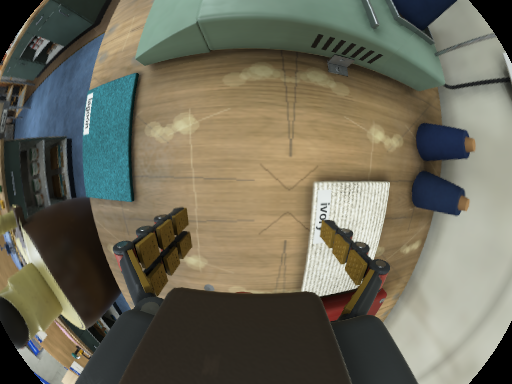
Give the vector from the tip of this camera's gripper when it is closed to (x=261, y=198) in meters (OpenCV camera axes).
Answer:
(0.008, -0.028, 0.059)

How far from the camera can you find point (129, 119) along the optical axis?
0.611ft

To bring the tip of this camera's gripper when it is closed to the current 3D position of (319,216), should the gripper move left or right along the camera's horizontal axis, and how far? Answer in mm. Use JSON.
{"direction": "right", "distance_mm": 84}

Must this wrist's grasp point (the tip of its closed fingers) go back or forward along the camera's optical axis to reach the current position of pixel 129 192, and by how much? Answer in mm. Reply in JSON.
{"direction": "forward", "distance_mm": 45}

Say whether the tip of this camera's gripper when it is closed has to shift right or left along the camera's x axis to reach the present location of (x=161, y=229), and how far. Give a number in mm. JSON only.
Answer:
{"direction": "left", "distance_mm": 68}

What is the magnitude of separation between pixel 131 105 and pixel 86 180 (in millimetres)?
164

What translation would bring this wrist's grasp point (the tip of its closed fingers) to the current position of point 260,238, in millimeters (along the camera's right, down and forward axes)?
(8, 29, 72)

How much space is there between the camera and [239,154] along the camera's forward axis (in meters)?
0.211

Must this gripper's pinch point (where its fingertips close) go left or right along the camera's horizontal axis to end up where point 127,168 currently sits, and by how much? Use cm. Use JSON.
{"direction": "left", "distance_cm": 18.6}

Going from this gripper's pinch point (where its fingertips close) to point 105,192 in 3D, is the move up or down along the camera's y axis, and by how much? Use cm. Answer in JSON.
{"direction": "up", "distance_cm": 3.6}

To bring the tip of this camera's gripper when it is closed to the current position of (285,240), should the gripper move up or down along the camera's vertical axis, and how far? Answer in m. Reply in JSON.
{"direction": "down", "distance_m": 0.033}

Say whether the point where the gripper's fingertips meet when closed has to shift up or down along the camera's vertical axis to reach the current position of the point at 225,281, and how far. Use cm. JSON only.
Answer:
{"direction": "down", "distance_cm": 11.1}

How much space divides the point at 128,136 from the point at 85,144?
0.380 ft

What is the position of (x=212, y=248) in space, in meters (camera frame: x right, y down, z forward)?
(-0.064, 0.083, 0.240)

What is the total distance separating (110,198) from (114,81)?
192 millimetres

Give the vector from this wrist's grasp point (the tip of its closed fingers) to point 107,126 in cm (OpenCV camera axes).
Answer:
(-23.1, -13.9, 2.0)

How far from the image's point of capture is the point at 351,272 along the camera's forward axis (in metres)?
0.098

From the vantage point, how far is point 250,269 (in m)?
0.250

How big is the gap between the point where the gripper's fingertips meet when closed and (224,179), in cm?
8.4

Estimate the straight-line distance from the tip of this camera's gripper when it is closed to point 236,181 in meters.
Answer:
0.077
